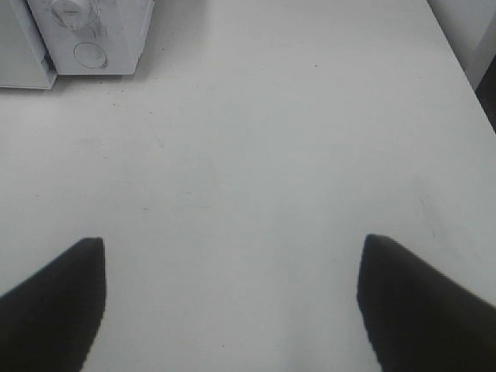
Give the horizontal direction the button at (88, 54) has to move in to be centred in the image.
right
Is the width of the button larger than 1.6 cm? Write 1 for yes and 0 for no.
1
the move from the button at (88, 54) to the microwave at (35, 23) in camera left/right, up/down, forward/back?
5.1 cm to the left / 2.8 cm up / 2.1 cm back
